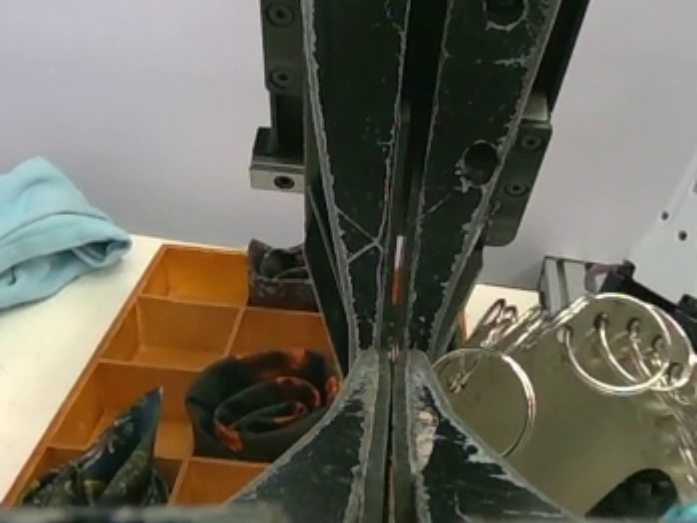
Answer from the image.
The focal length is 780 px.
- Distance (the spot at column 59, row 485, the spot at column 503, row 193) (m): 0.308
- the spot at column 381, row 187 camera depth (m): 0.167
- point-to-point distance the spot at column 381, row 187–the spot at column 65, row 205 (m): 0.616
- camera-to-spot at column 151, row 19 distance (m): 0.763
